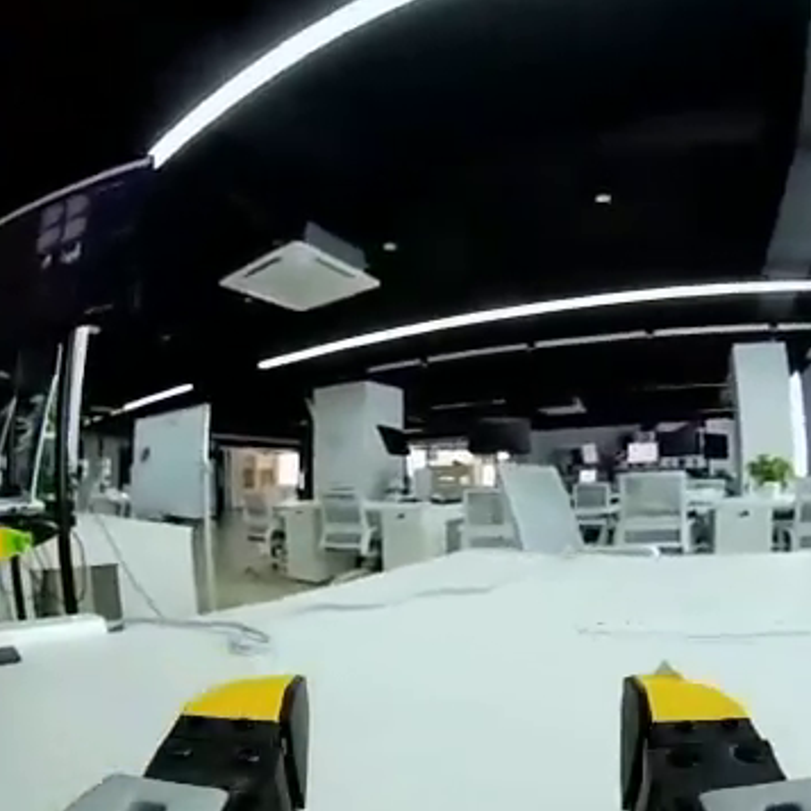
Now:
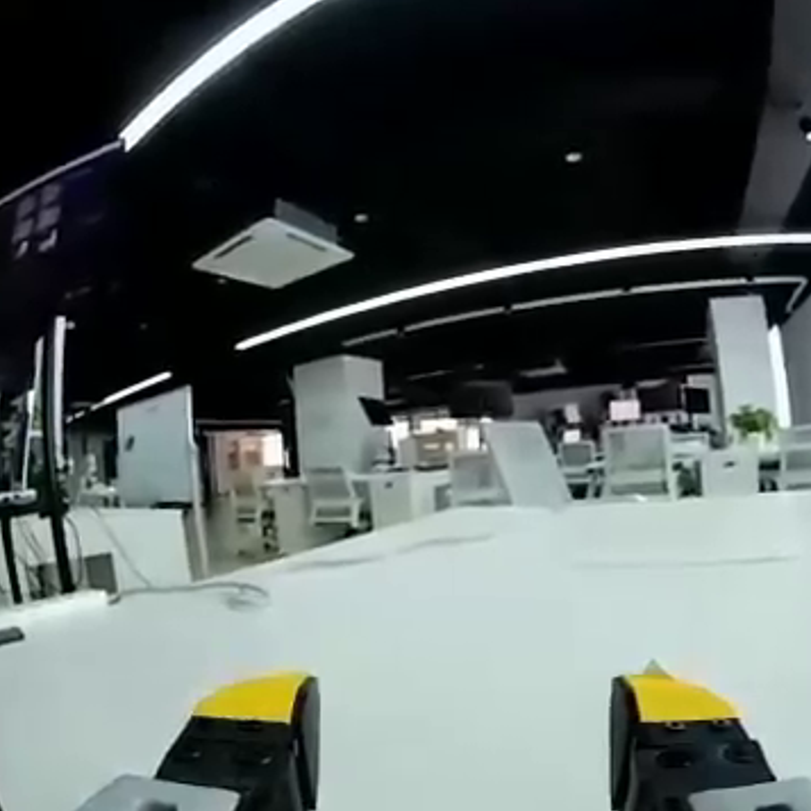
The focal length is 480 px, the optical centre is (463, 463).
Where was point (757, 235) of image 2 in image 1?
[783, 281]
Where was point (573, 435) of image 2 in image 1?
[589, 475]
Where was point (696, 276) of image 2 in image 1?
[720, 320]
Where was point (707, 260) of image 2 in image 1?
[732, 304]
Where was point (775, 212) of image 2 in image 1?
[802, 258]
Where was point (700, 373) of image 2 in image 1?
[720, 418]
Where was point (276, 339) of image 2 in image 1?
[298, 361]
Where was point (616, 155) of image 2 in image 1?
[646, 196]
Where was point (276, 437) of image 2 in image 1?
[292, 456]
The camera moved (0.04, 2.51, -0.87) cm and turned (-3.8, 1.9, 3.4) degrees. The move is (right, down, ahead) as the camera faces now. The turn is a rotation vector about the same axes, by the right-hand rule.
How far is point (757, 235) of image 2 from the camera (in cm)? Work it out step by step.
In image 1: (783, 281)
Lens distortion: too large to triangulate
Estimated depth ≈ 316.7 cm
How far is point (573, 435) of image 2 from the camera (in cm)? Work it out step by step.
In image 1: (589, 475)
Lens distortion: small
Corrected for the turn = (589, 475) rotated by (3.8, -1.9, -3.4) degrees = (572, 436)
Shift in x = 572 - 573 = -1 px, too small to triangulate
Estimated depth ≈ 533.8 cm
